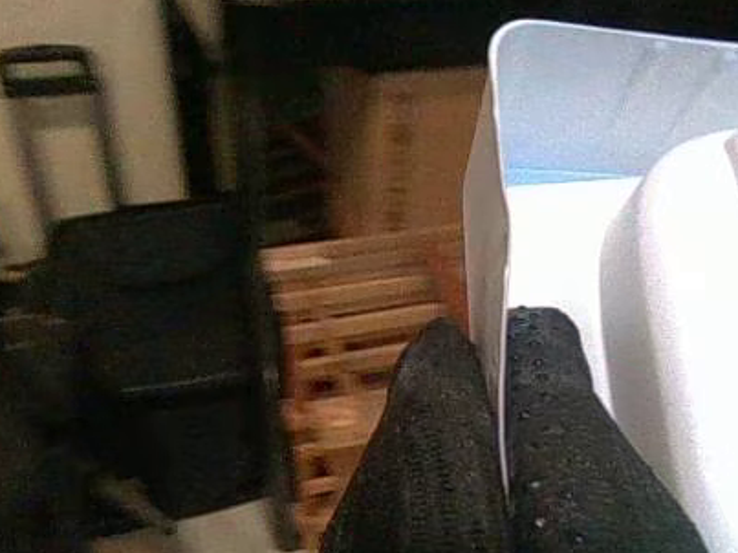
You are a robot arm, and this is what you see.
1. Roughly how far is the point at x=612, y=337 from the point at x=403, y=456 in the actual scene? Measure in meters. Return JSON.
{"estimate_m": 0.067}
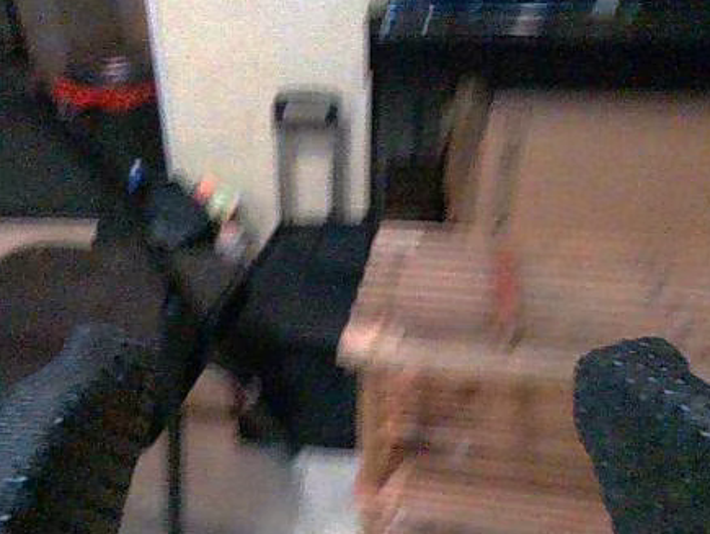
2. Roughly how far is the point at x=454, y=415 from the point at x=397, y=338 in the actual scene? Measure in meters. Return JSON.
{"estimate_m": 0.266}
